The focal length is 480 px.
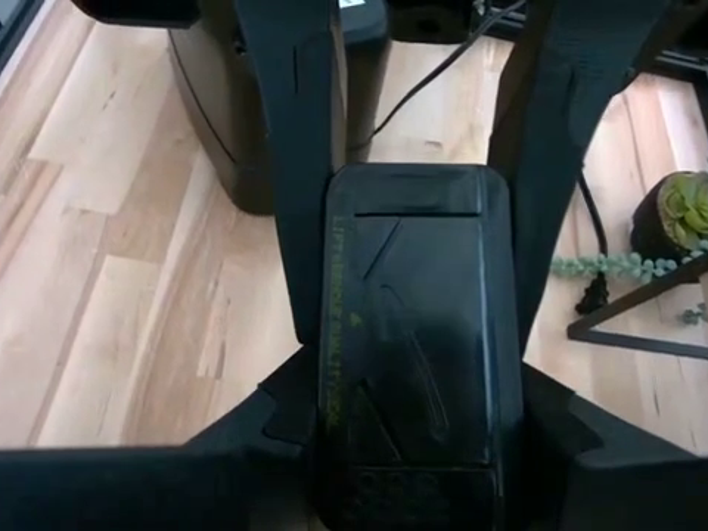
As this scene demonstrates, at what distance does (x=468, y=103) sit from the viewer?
499 mm

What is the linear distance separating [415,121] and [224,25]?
0.770ft

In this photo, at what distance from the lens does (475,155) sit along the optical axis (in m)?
0.469

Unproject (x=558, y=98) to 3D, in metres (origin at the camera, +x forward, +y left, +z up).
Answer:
(0.078, -0.033, 0.027)

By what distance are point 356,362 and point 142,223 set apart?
0.357 metres

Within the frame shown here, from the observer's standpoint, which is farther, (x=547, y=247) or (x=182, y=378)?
(x=182, y=378)

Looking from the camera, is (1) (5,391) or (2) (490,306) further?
(1) (5,391)

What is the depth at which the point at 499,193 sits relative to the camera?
78mm

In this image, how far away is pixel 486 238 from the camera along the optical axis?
7.7 cm

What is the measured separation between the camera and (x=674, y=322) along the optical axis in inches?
16.66

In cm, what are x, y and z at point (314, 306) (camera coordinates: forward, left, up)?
(8.2, 0.7, -0.7)

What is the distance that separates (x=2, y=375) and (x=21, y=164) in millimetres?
174

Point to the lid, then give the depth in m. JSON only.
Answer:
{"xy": [422, 297], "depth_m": 0.074}

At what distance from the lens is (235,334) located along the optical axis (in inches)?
14.03

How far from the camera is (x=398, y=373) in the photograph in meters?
0.072

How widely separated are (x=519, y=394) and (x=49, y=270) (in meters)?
0.379

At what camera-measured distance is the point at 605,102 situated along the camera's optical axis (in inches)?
3.04

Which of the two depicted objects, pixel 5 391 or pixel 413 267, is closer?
pixel 413 267
